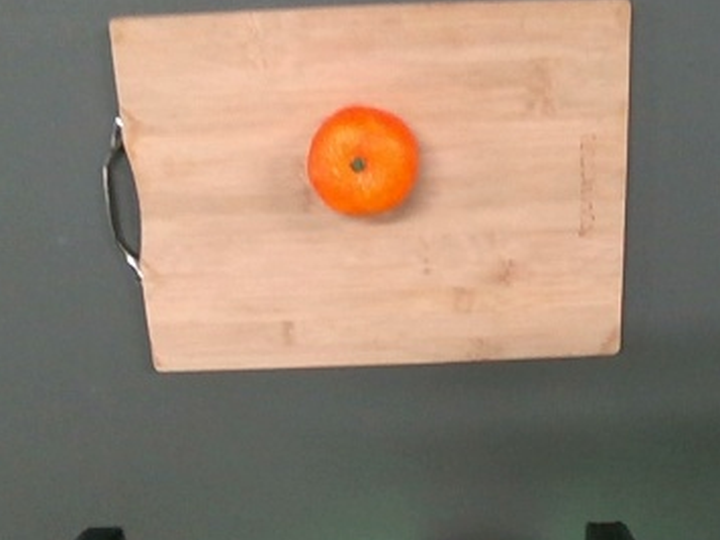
Which should you avoid if you want the larger object, the wooden cutting board @ (498, 261) or the orange @ (365, 154)? the orange
Would a photo of the orange @ (365, 154) taken from the same distance as one of the wooden cutting board @ (498, 261) show it larger? no
Suppose a robot must pull the wooden cutting board @ (498, 261), not push it, so it lines up with the image centre. Which side of the wooden cutting board @ (498, 261) should the gripper hold, left or right? left
